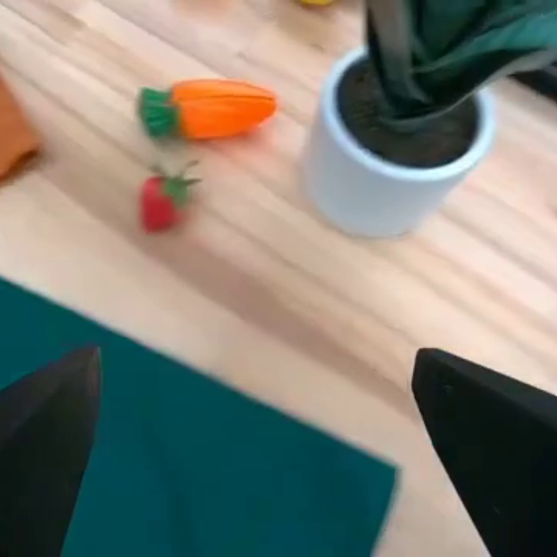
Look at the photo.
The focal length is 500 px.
**Question:** To put the small red strawberry at (166,186) on the opposite side of the potted plant in the camera's view, should it be moved right or left?
**Answer:** Right

**Question:** After a horizontal flip of the picture, which one should I tell a viewer is the leftmost, the orange toy carrot or the potted plant?
**Answer:** The potted plant

